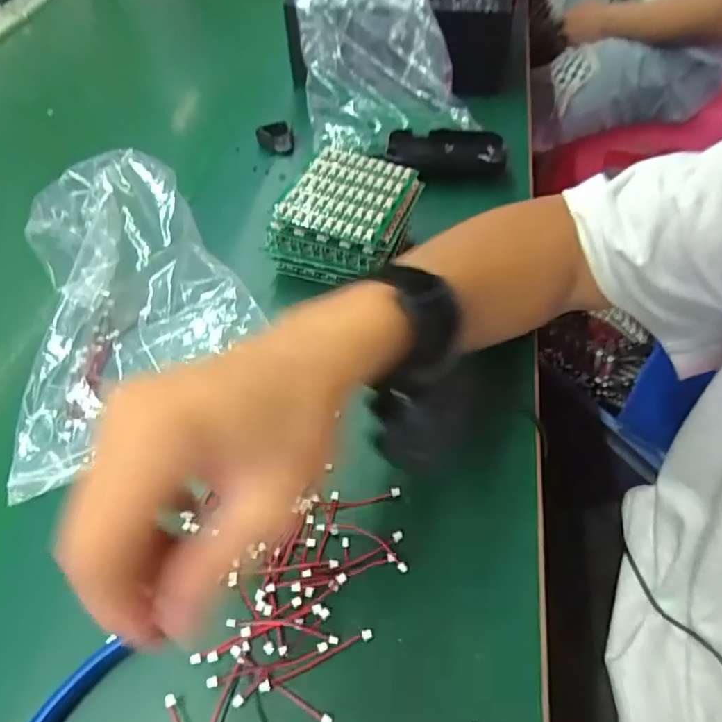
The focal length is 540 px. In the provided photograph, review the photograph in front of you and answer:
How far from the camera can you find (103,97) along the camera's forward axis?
955 millimetres

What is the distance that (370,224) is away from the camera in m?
0.373

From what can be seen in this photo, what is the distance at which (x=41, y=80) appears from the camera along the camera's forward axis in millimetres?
904

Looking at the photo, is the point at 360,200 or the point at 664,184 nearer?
the point at 664,184

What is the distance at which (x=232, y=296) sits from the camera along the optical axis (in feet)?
1.335

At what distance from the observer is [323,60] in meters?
0.538

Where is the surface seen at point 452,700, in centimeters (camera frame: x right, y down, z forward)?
(4.5, 16.3, 26.3)

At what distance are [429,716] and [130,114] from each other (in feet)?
3.413

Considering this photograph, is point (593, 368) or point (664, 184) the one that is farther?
point (593, 368)

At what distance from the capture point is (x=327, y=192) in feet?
1.293

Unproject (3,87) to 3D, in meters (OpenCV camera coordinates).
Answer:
(-0.573, -0.441, 0.882)

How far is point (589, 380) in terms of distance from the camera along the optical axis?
79.7 cm

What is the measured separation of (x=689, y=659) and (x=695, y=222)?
0.281 meters

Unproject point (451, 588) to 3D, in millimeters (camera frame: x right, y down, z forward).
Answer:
(49, 121, 292)

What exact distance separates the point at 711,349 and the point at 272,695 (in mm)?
331

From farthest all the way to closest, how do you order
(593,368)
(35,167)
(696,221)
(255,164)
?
(35,167) → (593,368) → (255,164) → (696,221)

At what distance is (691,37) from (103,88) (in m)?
1.041

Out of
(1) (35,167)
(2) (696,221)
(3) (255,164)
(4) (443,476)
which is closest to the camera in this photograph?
(2) (696,221)

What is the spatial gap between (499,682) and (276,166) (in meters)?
0.454

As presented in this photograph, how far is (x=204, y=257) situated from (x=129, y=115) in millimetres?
708

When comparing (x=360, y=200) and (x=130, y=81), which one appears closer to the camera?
(x=360, y=200)

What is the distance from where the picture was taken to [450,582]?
11.55 inches

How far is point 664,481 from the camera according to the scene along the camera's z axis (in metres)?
0.375
